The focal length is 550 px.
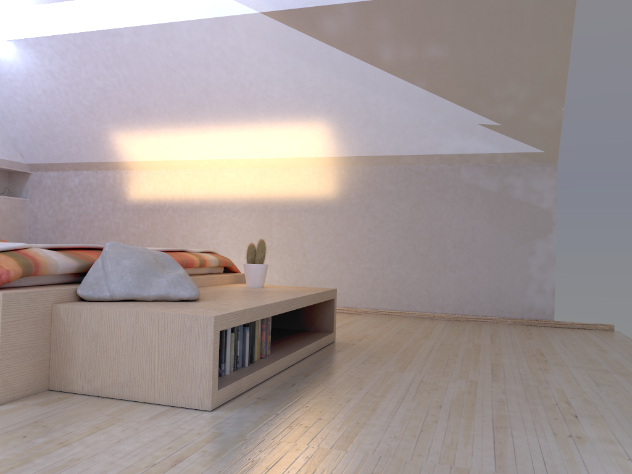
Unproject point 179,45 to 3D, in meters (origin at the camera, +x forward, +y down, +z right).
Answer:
(4.24, -1.48, -1.06)

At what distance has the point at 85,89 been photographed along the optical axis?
4.75 meters

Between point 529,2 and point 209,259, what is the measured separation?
255 centimetres

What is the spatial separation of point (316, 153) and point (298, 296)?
2.27 metres

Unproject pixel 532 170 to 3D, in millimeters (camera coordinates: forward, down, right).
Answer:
(4187, -508, 1655)

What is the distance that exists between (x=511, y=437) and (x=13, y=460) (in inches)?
52.2

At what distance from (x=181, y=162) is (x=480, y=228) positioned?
2715mm

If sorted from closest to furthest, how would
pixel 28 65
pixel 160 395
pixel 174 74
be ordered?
1. pixel 160 395
2. pixel 174 74
3. pixel 28 65

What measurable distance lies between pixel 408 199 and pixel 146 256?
263cm

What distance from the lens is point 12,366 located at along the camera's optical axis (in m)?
1.79

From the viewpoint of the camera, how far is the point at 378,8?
3.69 metres

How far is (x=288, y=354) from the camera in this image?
2441mm

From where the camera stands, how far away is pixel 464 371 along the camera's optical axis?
8.11 feet

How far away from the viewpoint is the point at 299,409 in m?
1.80

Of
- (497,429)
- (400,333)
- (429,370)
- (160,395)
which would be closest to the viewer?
(497,429)

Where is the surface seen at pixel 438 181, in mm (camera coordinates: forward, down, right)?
(4396, -449, 984)

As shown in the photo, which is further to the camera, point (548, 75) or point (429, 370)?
point (548, 75)

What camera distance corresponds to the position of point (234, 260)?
16.1ft

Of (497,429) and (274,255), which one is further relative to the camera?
(274,255)

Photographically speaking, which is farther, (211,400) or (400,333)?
(400,333)

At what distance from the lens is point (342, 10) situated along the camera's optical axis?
12.3 ft

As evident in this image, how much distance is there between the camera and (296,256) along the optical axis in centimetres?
474

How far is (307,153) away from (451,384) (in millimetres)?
2827
